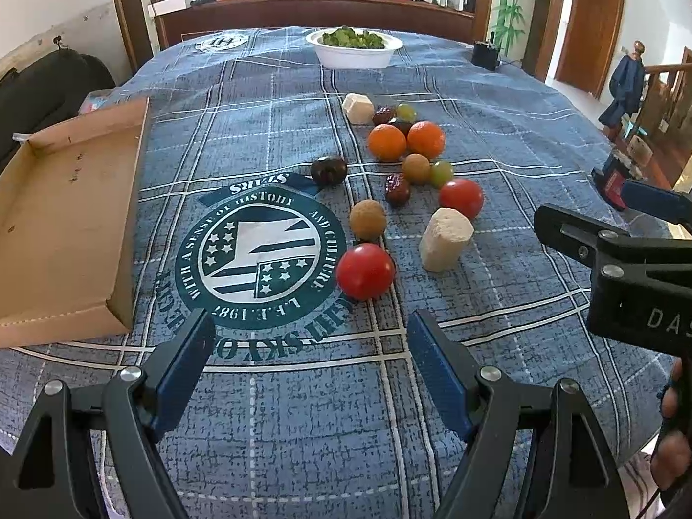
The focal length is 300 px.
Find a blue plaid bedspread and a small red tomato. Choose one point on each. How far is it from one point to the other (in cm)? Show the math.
Blue plaid bedspread: at (310, 427), depth ≈ 12.2 cm
Small red tomato: at (364, 270), depth ≈ 16.1 cm
Offset in the image plane ≈ 7.8 cm
Depth offset = 16.1 - 12.2 = 3.9 cm
Total distance = √(offset in the image plane² + depth offset²) = √(7.8² + 3.9²) = 8.7 cm
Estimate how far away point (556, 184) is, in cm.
24.1
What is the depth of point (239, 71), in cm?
40.7
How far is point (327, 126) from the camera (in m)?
0.304
